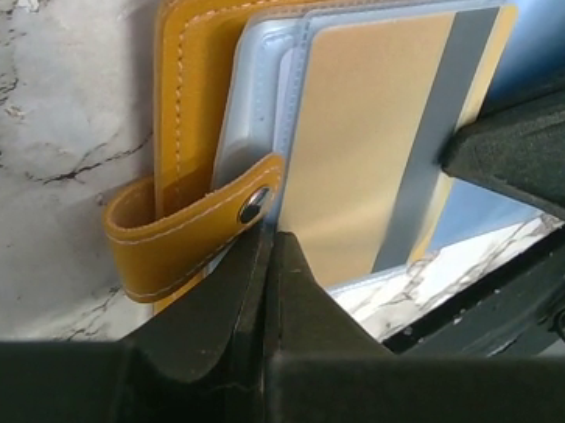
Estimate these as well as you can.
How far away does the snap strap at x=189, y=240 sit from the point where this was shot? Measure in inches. 4.8 in.
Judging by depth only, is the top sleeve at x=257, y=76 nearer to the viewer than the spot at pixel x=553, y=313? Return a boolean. True
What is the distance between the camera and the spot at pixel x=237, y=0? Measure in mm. 103 mm.
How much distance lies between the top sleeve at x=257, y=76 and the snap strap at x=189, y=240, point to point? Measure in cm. 3.5 cm.
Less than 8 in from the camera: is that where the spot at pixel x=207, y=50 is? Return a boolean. True
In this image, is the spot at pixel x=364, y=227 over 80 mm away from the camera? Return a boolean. True
